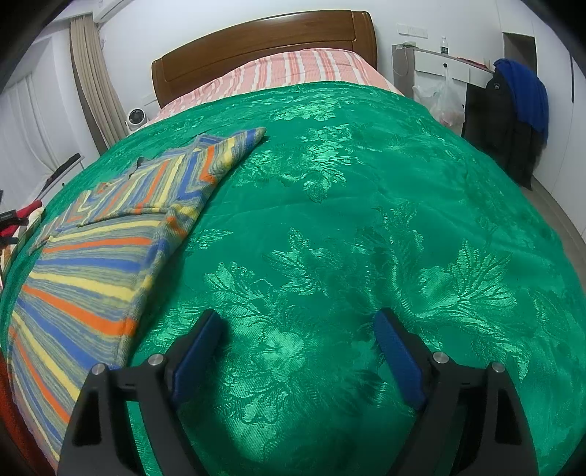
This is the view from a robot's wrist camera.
(1) i need the depth for the striped sheet near (293, 70)
I need it in inches.
Solution: Approx. 39.0 in.
(2) What depth does the camera see the sleeve near (220, 150) at? I need it in inches.
Solution: Approx. 10.0 in.
(3) Estimate how far from the lens the point at (248, 64) is. I need it in inches.
Solution: Approx. 41.7 in.
(4) For this image, determine the depth of the sweater near (110, 238). I need it in inches.
Solution: Approx. 6.6 in.
(5) depth from camera for the point at (365, 104)
I need it in inches.
Solution: Approx. 13.3 in.
(6) Which of these two is further from the camera: the point at (263, 216), the point at (479, 245)?
Solution: The point at (263, 216).
